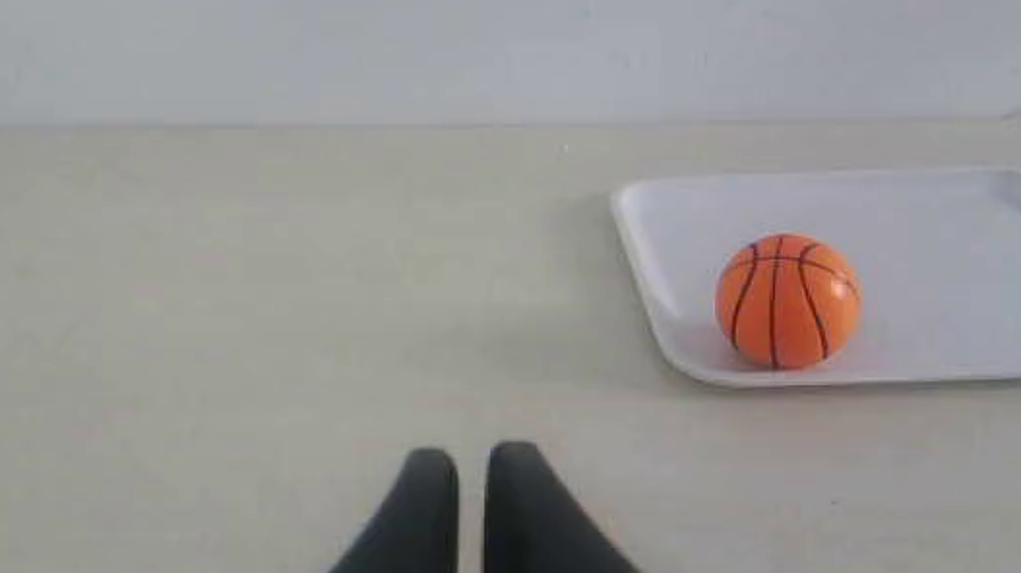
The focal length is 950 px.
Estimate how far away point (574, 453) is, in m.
0.392
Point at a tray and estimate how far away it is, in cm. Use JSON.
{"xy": [979, 268], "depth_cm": 50.5}
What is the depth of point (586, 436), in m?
0.401
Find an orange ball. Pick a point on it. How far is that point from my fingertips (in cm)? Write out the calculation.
Where the fingertips would meet: at (484, 557), depth ≈ 12.0 cm
Orange ball: at (785, 299), depth ≈ 39.9 cm
Forward = object depth - fingertip depth = 39.9 - 12.0 = 27.9 cm
Right of the fingertips ≈ 13.0 cm
Down from the fingertips ≈ -3.4 cm
Distance = sqrt(forward^2 + right^2 + down^2) = sqrt(27.9^2 + 13.0^2 + (-3.4)^2) = 31.0 cm
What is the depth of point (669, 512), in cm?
36.5
